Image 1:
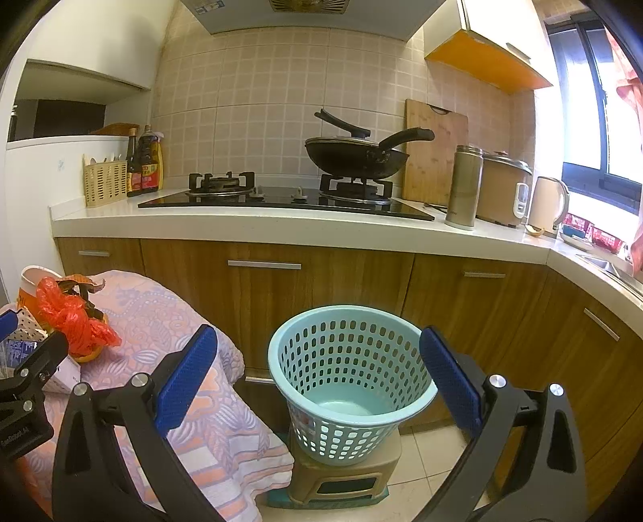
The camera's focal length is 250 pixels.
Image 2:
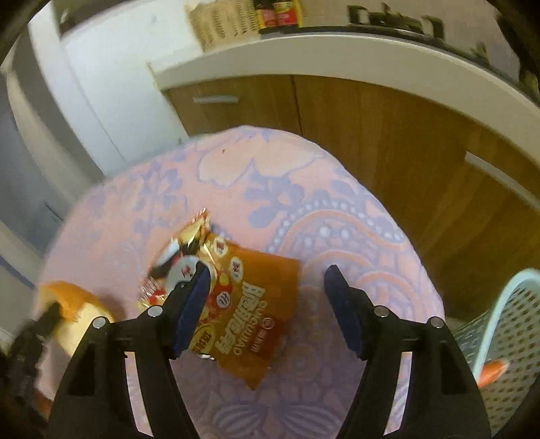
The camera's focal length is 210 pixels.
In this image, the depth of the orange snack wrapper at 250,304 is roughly eleven centimetres.
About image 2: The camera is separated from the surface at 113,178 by twenty-seven centimetres.
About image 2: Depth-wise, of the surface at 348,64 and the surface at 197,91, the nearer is the surface at 348,64.
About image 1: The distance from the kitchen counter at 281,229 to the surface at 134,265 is thirty-seven centimetres.
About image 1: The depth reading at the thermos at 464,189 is forty-six centimetres.
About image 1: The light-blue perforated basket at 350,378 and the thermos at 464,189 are forty-nine centimetres apart.
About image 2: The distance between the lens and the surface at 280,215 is sixteen centimetres.
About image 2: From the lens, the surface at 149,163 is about twenty-five centimetres away.
